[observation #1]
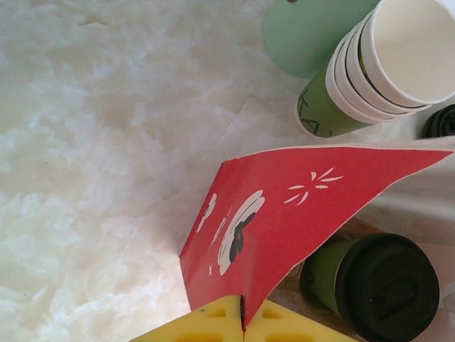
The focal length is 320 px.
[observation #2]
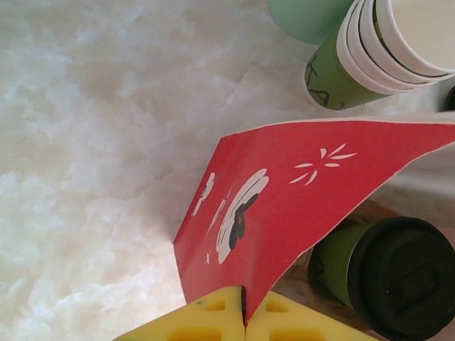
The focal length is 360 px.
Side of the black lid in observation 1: right.
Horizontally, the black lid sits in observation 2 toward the right.
